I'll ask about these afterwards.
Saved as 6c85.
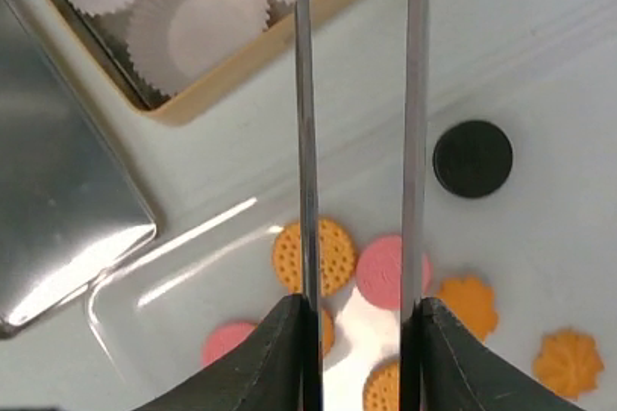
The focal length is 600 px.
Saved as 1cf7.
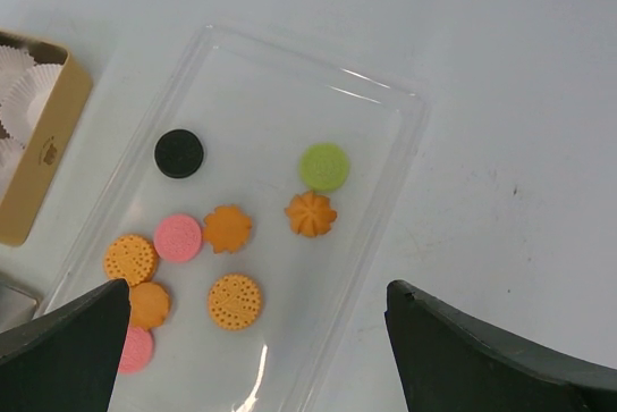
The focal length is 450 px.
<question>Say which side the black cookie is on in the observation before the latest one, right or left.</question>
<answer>right</answer>
